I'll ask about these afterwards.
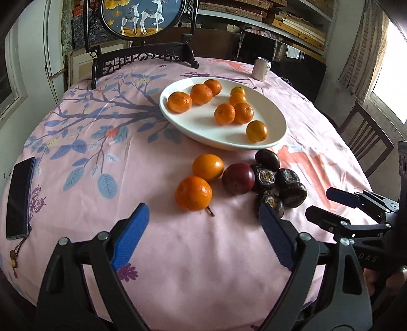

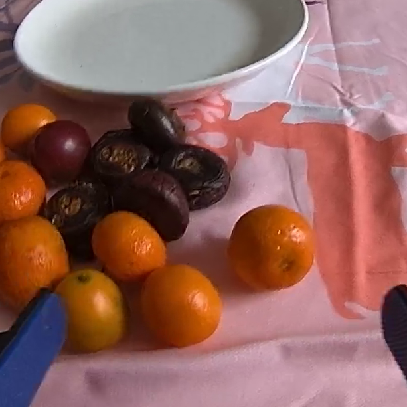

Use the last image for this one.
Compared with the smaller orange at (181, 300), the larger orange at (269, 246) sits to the right in the photo.
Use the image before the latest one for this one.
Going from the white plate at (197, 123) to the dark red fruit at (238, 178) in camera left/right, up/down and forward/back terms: 5.2cm to the right, 8.7cm down and 9.2cm back.
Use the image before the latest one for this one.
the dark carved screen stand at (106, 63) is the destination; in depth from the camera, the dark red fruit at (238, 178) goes farther
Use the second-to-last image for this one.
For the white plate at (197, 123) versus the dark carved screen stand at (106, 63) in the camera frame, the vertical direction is down.
